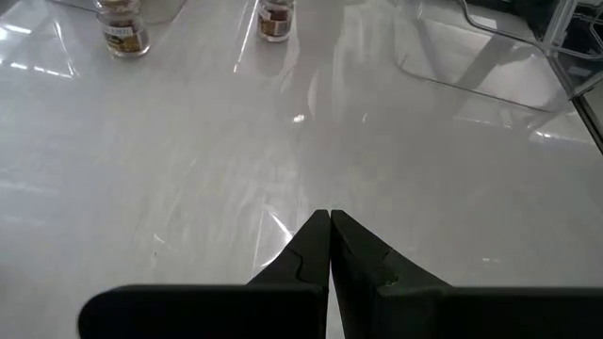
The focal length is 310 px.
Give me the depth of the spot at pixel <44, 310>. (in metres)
0.190
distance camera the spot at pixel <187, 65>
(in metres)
0.326
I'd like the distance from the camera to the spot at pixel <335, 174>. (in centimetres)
28.6
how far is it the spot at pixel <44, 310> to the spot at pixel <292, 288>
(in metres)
0.236
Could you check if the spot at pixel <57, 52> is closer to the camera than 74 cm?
yes
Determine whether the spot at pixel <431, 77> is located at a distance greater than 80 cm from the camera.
no
